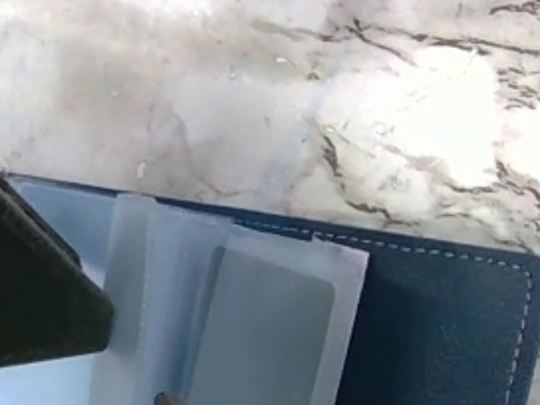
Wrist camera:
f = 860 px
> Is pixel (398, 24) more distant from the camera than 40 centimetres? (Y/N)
N
